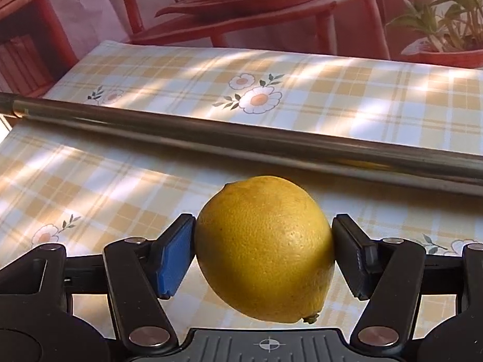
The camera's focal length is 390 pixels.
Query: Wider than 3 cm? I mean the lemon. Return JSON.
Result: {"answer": true}
